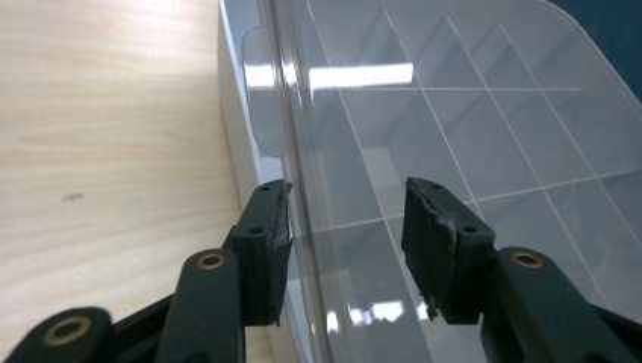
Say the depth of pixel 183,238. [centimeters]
Looks like 18.1 centimeters.
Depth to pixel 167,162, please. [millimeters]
Close to 195 millimeters.
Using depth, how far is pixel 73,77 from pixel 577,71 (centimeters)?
Somewhere around 37.1 centimeters.
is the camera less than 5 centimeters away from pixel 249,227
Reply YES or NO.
NO.
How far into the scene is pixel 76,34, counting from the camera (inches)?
It's about 8.3 inches away.
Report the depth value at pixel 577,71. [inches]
Roughly 10.6 inches.
